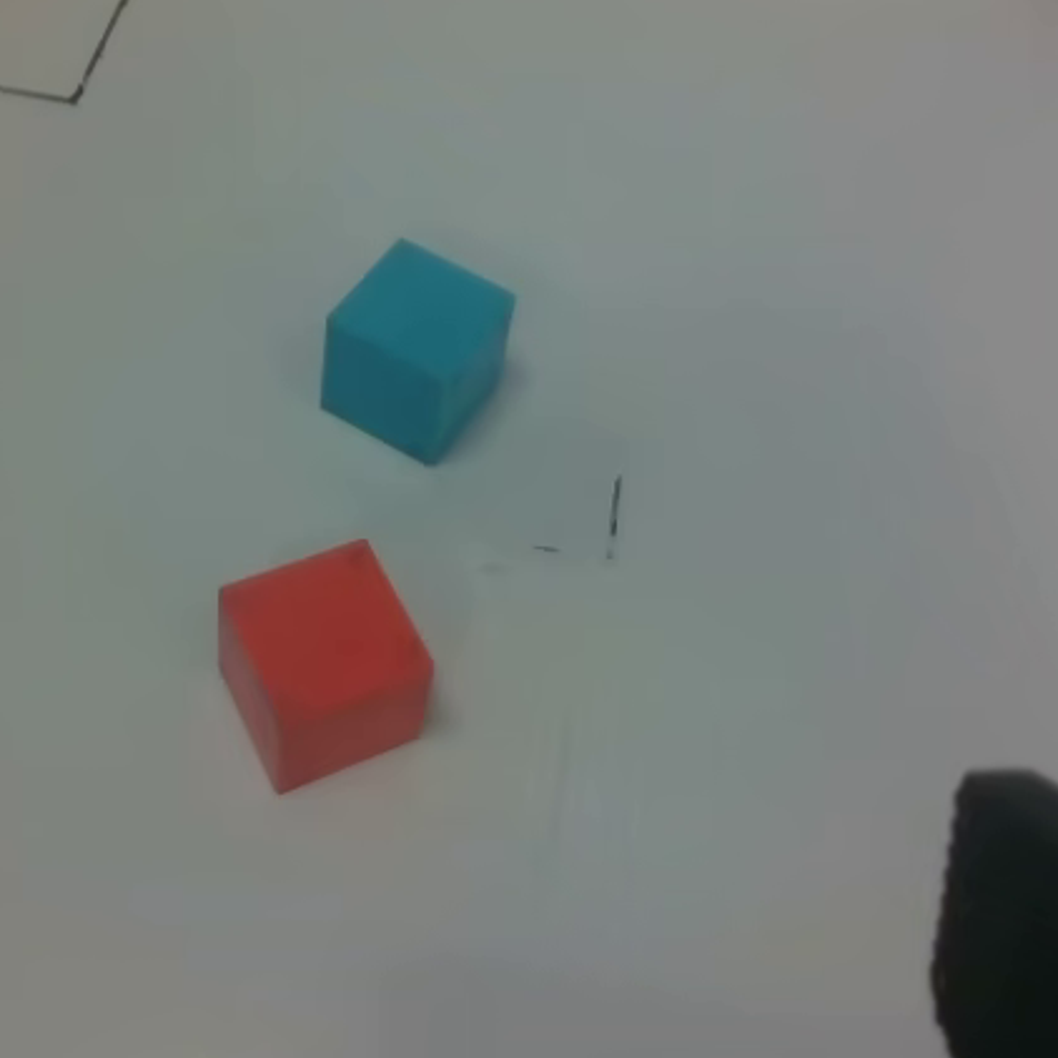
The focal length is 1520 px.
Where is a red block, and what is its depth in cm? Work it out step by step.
Pixel: (324, 655)
Edges: (286, 567), (364, 757)
Span in the image = √((364 - 286)² + (757 - 567)²) = 205 px
Actual span ≈ 5.0 cm
Depth = focal length · actual span / span in the image = 1520 · 5.0 / 205 = 37.1 cm
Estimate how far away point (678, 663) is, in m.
0.405
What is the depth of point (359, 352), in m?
0.420
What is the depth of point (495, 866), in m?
0.365
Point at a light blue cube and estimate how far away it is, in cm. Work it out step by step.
Pixel: (419, 334)
Edges: (371, 433), (456, 265)
Span in the image = √((456 - 371)² + (433 - 265)²) = 188 px
Actual span ≈ 5.3 cm
Depth = focal length · actual span / span in the image = 1520 · 5.3 / 188 = 42.9 cm
